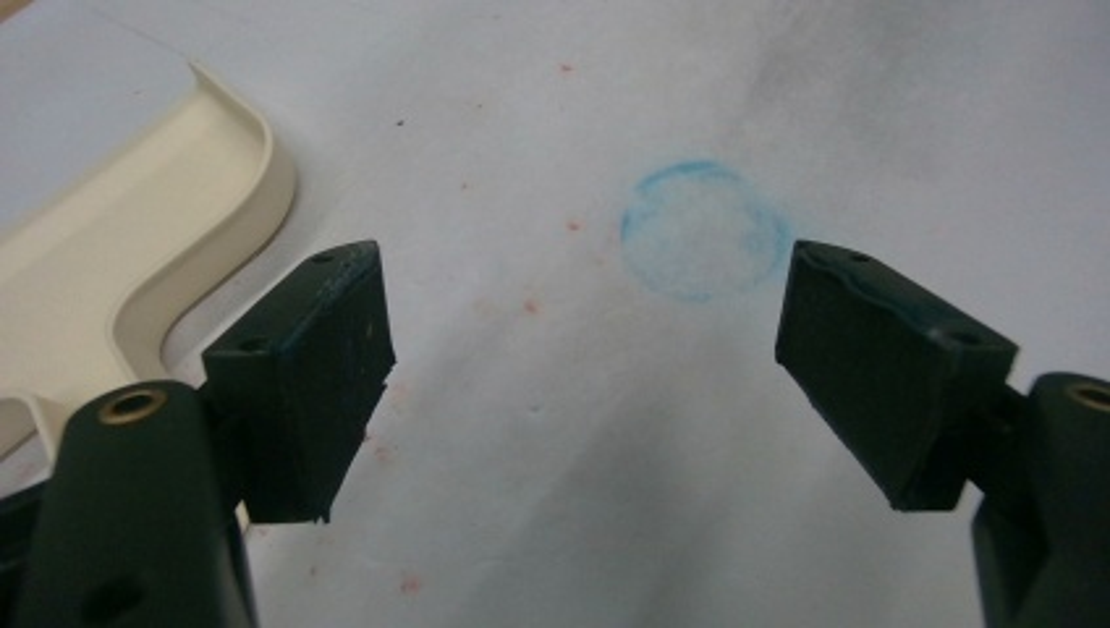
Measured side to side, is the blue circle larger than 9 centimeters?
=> nope
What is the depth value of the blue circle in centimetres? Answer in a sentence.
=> The distance between the lens and the blue circle is 16.2 centimeters.
